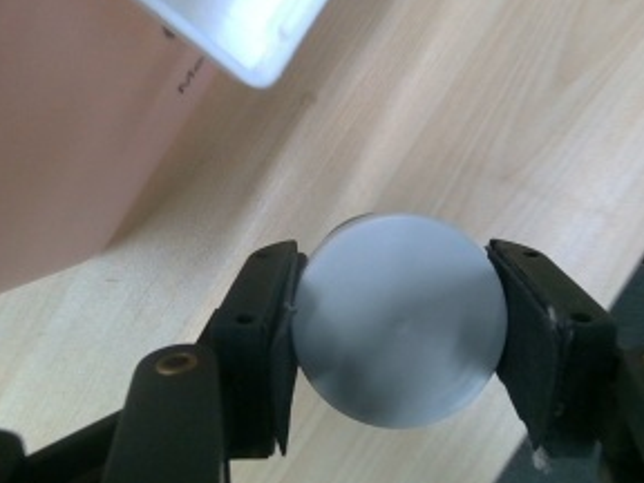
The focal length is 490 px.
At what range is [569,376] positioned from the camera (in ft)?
0.233

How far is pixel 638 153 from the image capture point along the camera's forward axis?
19.5 cm

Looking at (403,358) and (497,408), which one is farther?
(497,408)

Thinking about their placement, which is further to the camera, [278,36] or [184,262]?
[184,262]

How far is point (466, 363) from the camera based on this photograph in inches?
3.46

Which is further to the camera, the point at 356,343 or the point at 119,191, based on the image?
the point at 119,191

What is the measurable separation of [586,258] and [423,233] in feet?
0.472

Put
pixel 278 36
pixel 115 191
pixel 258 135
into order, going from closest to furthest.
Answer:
1. pixel 278 36
2. pixel 115 191
3. pixel 258 135

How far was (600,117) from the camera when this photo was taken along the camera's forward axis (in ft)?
0.630

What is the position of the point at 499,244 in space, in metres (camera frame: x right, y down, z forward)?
(0.038, 0.001, 0.101)

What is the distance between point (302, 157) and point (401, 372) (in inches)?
4.50

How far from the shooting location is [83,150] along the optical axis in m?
0.113

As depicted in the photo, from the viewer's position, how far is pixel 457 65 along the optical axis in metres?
0.186

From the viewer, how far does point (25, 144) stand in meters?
0.088

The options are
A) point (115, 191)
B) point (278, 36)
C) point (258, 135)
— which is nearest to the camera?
point (278, 36)

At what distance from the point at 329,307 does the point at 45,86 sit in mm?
61

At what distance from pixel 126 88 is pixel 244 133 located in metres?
0.071

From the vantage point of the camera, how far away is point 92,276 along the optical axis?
0.184m

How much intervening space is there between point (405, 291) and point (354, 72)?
0.120 metres

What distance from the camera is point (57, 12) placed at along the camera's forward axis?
0.243ft

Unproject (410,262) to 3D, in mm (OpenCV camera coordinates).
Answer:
(16, 4, 88)

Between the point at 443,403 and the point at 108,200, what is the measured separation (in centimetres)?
11.7

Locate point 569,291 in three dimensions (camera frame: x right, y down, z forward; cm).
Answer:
(4.2, 0.8, 7.9)
